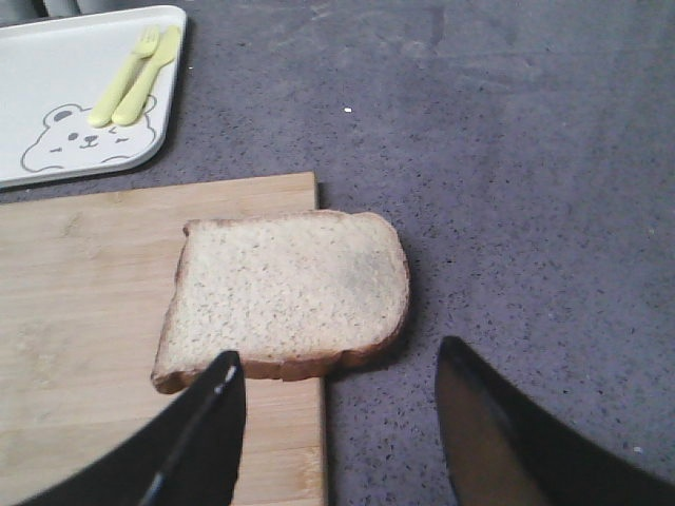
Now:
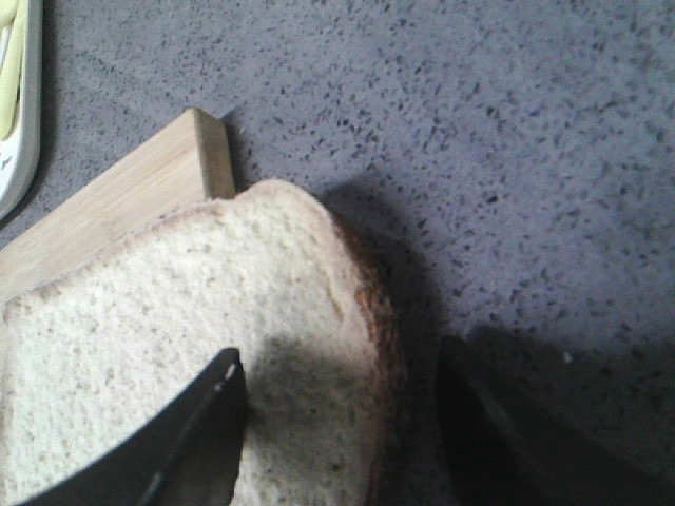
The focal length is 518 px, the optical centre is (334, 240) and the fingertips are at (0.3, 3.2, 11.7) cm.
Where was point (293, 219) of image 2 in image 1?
[379, 230]
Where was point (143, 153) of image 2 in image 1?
[272, 180]
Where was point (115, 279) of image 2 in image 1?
[274, 228]
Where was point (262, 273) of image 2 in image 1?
[360, 245]
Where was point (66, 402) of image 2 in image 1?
[233, 273]
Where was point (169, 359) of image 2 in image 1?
[304, 266]
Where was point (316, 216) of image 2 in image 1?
[390, 231]
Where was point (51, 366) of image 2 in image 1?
[222, 256]
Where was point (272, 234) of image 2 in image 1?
[367, 232]
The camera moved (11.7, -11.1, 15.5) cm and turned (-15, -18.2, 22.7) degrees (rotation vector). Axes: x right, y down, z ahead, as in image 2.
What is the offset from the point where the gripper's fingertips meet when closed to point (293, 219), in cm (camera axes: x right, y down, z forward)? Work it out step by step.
Same point in image 1: (379, 230)
Lens distortion: small
Without the rotation = (379, 230) rotated by (15, 18.2, -22.7) degrees = (521, 32)
Disparity in x = 521 - 293 = 228 px
Pixels from centre = 521 - 334 = 187 px
Depth = (focal length · move right - pixels from centre · move ahead) / disparity = (518 · 11.7 - 187 · 15.5) / 228 = (6060.6 - 2898.5) / 228 = 3162.1 / 228 = 13.9 cm
Right of the camera = (x - centre x) · depth / focal length = (293 - 334) · 13.9 / 518 = -1.1 cm
Down from the camera = (y - centre y) · depth / focal length = (219 - 240) · 13.9 / 518 = -0.6 cm
Offset = (right, down, depth) - fingertips = (-1.1, -0.6, 13.9) - (0.3, 3.2, 11.7) = (-1.4, -3.8, 2.2) cm
Would the fingertips close on that exact spot? no
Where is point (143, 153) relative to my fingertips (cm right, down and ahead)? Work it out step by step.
Same point in image 1: (272, 180)
Lens distortion: small
Without the rotation = (272, 180) rotated by (15, 18.2, -22.7) degrees = (388, 35)
Disparity in x = 388 - 143 = 245 px
Pixels from centre = 388 - 334 = 54 px
Depth = (focal length · move right - pixels from centre · move ahead) / disparity = (518 · 11.7 - 54 · 15.5) / 245 = (6060.6 - 837) / 245 = 5223.6 / 245 = 21.3 cm
Right of the camera = (x - centre x) · depth / focal length = (143 - 334) · 21.3 / 518 = -7.9 cm
Down from the camera = (y - centre y) · depth / focal length = (153 - 240) · 21.3 / 518 = -3.6 cm
Offset = (right, down, depth) - fingertips = (-7.9, -3.6, 21.3) - (0.3, 3.2, 11.7) = (-8.2, -6.8, 9.6) cm
Would the fingertips close on that exact spot? no
